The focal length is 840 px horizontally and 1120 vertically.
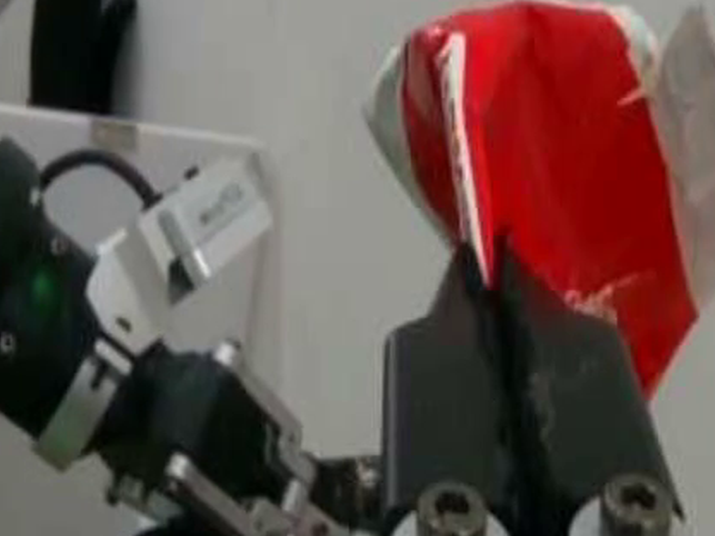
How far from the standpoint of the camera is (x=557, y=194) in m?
0.152

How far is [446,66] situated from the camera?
14.2 centimetres

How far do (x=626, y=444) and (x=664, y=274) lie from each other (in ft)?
0.220

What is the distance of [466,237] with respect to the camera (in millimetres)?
139

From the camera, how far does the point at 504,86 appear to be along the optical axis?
0.471 feet

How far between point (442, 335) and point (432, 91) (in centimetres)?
3.9

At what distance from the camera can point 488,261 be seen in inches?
5.41

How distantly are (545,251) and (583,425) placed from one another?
0.157 ft

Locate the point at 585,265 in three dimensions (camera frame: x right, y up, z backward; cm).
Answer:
(4.4, 0.0, -15.6)

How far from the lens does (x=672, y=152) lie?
0.157 m

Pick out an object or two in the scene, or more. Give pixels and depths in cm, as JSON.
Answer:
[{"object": "red packet", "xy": [549, 158], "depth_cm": 15.0}]

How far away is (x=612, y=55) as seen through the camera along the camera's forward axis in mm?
151

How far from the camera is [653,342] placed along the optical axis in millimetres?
163

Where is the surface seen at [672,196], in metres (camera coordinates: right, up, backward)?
(0.062, 0.010, -0.158)
